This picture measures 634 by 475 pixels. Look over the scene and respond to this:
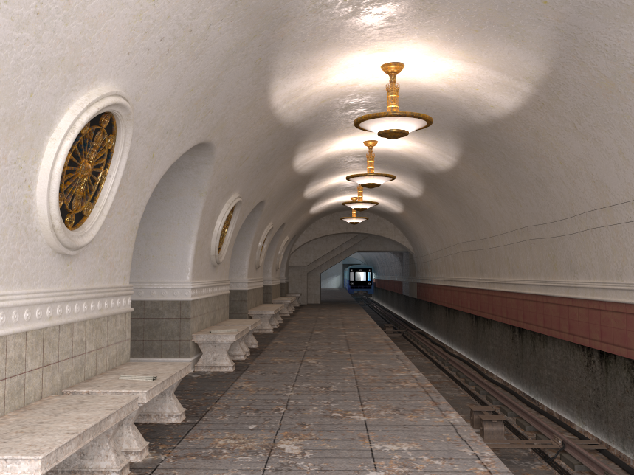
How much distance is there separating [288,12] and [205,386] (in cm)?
438

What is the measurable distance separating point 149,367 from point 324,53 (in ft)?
13.1

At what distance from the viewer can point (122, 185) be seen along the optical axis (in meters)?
5.58

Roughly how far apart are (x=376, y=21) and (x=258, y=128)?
258 cm

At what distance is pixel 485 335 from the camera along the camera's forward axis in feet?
52.9

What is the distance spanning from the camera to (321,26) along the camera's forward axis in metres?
6.61

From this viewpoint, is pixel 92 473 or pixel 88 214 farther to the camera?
pixel 88 214

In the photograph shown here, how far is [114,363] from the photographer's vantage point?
19.0 ft

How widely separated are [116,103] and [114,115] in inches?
10.3

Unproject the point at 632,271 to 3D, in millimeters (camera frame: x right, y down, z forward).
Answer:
(3820, 406, 7966)

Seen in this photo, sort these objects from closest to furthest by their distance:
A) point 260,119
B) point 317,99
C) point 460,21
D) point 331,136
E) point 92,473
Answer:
point 92,473 → point 460,21 → point 260,119 → point 317,99 → point 331,136

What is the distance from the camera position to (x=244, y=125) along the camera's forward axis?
27.1 feet

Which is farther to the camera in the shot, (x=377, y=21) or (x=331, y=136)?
(x=331, y=136)

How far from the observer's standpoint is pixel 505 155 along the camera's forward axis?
34.4 feet

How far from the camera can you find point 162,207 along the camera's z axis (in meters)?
8.81

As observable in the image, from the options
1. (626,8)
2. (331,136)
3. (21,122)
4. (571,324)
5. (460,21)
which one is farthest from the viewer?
(331,136)

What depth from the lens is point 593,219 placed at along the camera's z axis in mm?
8818

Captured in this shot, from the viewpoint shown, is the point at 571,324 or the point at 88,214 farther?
the point at 571,324

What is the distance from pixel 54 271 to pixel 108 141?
105 cm

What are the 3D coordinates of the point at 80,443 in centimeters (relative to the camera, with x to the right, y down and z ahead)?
(-124, 108, 345)

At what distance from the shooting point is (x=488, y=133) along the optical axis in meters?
10.2

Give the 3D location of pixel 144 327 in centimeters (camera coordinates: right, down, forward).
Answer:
(-236, 122, 894)

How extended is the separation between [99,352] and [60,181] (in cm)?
183
